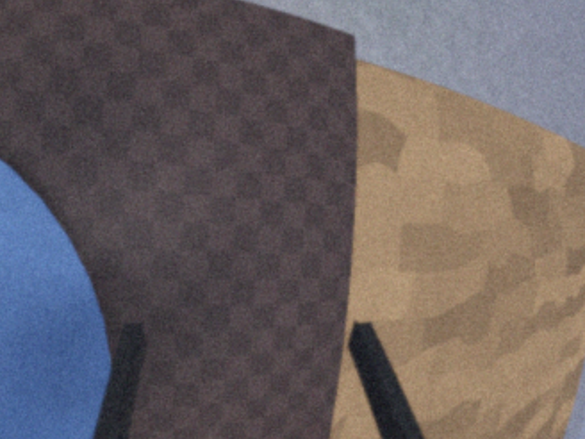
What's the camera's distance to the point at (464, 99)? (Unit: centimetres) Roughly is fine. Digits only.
28
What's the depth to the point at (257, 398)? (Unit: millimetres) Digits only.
191
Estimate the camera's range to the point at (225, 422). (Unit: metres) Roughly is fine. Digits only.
0.18
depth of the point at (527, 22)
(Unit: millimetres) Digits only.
2008
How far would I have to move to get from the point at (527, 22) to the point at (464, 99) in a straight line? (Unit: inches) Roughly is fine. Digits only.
97
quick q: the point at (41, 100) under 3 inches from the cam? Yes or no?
no
